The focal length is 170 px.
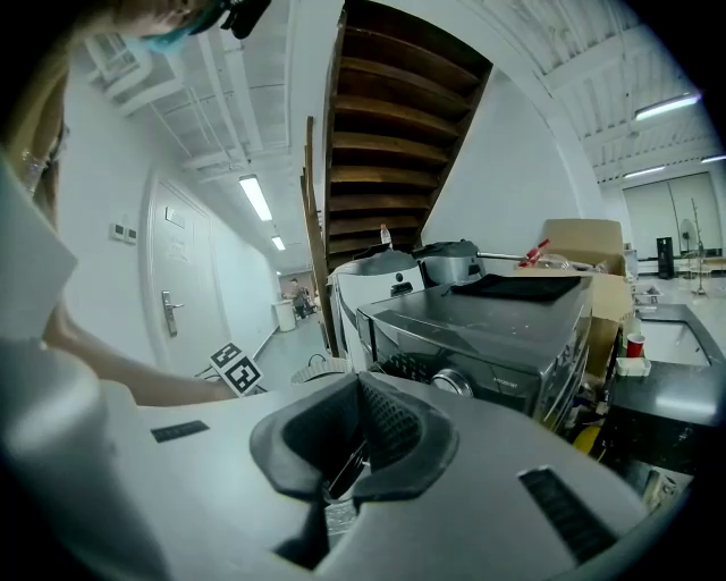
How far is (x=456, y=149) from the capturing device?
1233 millimetres

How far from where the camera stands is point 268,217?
8.227 ft

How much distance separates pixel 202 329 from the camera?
1251mm

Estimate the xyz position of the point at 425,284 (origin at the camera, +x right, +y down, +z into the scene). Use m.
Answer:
(0.532, -0.035, 1.357)

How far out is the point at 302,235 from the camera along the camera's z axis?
4.118m

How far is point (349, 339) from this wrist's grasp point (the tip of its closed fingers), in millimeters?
997

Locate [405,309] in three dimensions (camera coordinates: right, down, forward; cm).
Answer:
(12.1, 5.7, 45.8)

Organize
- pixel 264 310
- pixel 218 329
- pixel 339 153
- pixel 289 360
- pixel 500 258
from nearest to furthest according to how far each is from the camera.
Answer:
pixel 500 258, pixel 339 153, pixel 218 329, pixel 289 360, pixel 264 310

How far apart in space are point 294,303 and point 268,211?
95.90 inches

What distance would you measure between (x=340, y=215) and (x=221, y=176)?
1375 mm

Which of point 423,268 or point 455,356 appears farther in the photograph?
point 423,268

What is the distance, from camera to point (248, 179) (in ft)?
4.856

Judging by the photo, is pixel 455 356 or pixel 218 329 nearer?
pixel 455 356

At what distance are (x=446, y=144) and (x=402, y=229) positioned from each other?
1051 millimetres

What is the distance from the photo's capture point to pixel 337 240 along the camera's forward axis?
1.886 metres

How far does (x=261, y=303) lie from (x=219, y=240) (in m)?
1.721

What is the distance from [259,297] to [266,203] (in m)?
1.929

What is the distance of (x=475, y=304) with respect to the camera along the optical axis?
0.352 m

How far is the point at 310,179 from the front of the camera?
1.522 metres

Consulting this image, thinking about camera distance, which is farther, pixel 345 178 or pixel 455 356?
pixel 345 178

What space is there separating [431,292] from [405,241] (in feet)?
5.544

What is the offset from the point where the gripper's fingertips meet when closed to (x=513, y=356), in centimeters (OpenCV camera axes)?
(16.1, 1.6, 2.7)

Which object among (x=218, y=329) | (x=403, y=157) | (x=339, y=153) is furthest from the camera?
(x=218, y=329)

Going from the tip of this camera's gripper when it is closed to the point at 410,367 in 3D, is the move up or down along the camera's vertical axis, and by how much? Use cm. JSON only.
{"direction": "down", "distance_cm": 8.8}

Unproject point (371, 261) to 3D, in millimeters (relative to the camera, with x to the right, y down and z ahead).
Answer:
(59, -152, 959)

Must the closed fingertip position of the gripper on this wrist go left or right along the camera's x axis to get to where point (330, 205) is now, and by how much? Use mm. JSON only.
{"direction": "left", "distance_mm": 265}

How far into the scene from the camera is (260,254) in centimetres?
382.5
